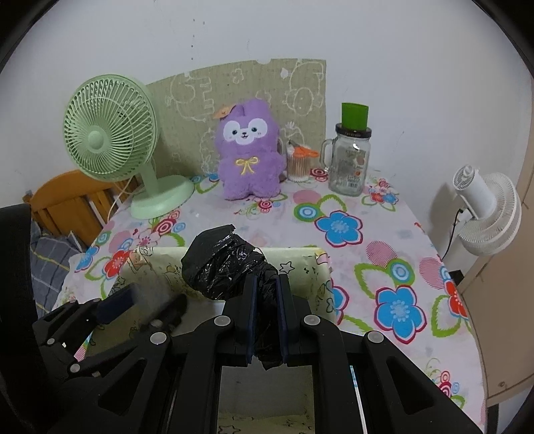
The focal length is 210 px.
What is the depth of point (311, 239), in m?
0.32
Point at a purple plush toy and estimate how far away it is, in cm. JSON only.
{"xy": [247, 150], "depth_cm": 37.3}
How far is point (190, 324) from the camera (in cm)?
21.1
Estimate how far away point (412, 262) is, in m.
0.26
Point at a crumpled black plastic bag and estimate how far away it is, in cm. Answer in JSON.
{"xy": [220, 267], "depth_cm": 12.7}
